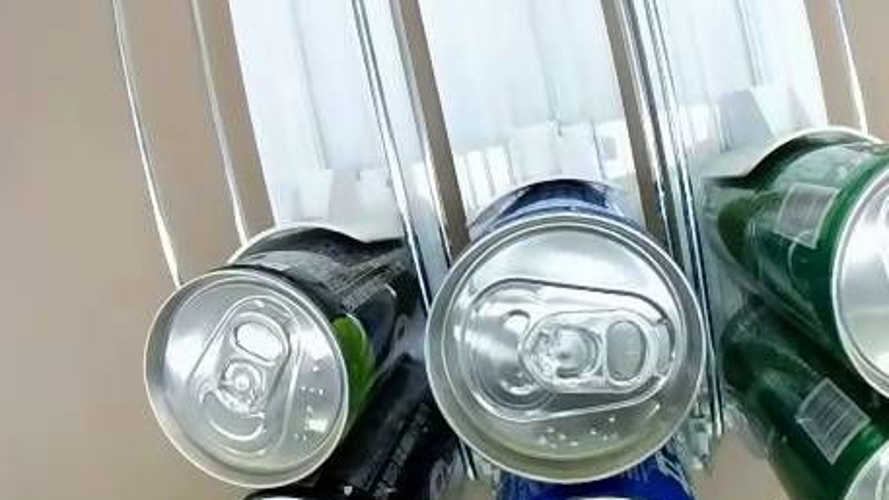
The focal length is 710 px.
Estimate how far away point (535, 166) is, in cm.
24.8
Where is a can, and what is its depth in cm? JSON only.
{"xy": [565, 335], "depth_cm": 12.5}
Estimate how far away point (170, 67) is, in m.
0.251
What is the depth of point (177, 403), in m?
0.154
